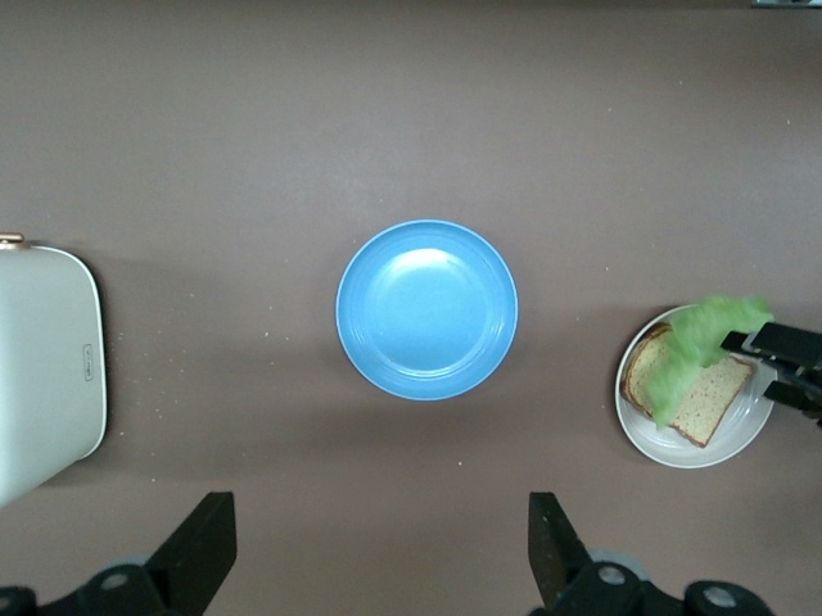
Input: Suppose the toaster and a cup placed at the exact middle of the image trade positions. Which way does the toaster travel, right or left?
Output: right
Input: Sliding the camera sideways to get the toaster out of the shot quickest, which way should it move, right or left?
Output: right
